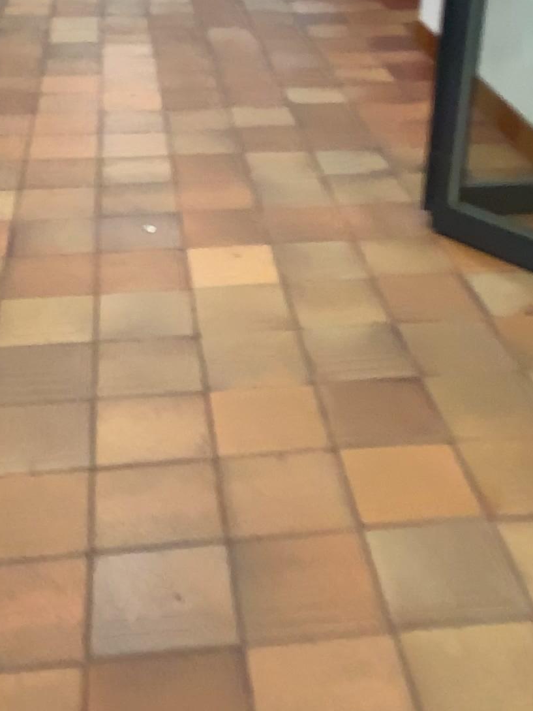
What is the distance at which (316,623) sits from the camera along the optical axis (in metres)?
1.78

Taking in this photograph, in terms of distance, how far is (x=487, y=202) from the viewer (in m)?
3.10

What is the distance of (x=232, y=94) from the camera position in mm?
4178

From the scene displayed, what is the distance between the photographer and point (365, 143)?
374 centimetres

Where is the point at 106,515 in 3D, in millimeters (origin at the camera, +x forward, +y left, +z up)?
(2009, 311, -308)

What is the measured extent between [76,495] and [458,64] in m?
1.61

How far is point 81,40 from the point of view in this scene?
15.7 ft

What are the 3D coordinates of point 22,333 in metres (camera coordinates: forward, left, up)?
(2.57, 0.61, 0.05)

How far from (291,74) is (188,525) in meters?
2.87

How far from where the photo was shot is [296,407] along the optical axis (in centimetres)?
231

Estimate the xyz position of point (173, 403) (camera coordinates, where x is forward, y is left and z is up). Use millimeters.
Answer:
(2328, 208, -106)

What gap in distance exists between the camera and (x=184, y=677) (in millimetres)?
1678

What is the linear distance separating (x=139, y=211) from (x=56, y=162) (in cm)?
53

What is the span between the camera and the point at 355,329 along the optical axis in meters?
2.59

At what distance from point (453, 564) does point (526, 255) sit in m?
1.23

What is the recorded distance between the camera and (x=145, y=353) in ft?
8.19
